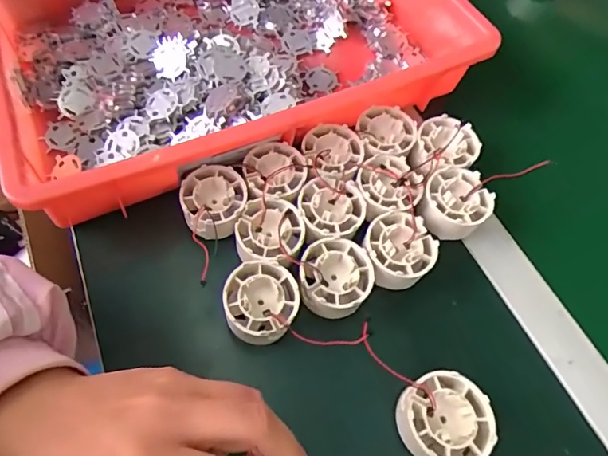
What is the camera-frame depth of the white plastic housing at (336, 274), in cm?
34.8
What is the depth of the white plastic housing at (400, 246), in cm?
36.8
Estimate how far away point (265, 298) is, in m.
0.32
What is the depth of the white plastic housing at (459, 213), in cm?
38.7
